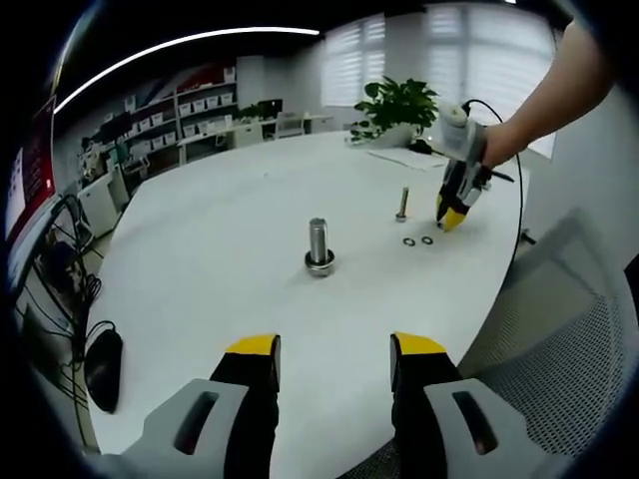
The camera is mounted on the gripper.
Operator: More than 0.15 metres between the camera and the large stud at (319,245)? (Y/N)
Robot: Y
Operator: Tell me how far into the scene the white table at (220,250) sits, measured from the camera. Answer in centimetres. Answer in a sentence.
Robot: Seen from the camera, the white table at (220,250) lies at a depth of 28.9 centimetres.
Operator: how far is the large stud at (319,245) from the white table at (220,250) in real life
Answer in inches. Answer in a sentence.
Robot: The distance of the white table at (220,250) from the large stud at (319,245) is about 6.5 inches.
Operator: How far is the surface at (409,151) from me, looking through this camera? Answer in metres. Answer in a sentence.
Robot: The distance between the lens and the surface at (409,151) is 0.835 metres.
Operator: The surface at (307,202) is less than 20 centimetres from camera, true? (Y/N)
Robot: N
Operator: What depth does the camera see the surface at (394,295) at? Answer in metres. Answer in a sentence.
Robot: Relative to the camera, the surface at (394,295) sits at a depth of 0.227 metres.
